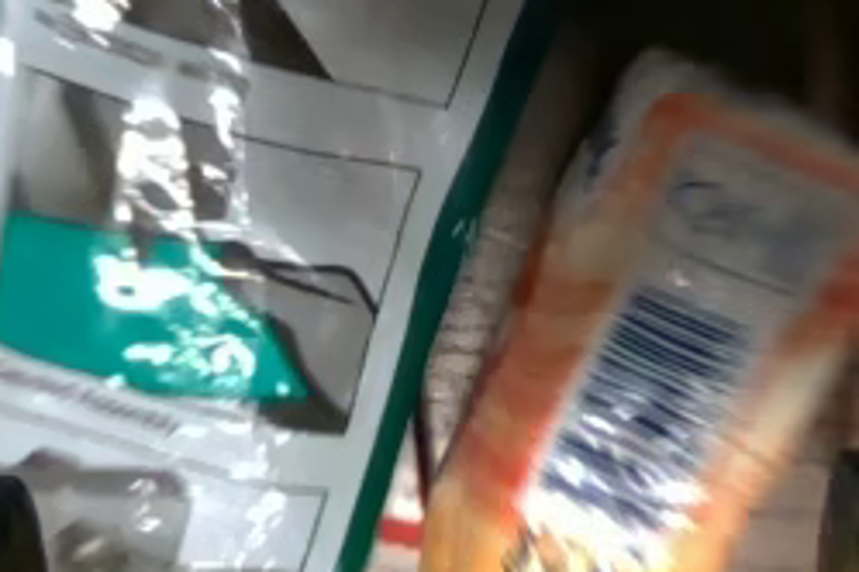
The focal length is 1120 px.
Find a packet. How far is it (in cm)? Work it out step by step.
Pixel: (729, 236)
Endpoints: (506, 344), (767, 485)
Size in the image = sqrt((767 - 506)^2 + (485 - 344)^2) = 297 px
Actual size ≈ 3.1 cm
Distance from the camera = focal length * actual size / size in the image = 1120 * 3.1 / 297 = 11.7 cm
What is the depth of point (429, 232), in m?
0.145
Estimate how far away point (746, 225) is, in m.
0.112
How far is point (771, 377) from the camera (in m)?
0.114
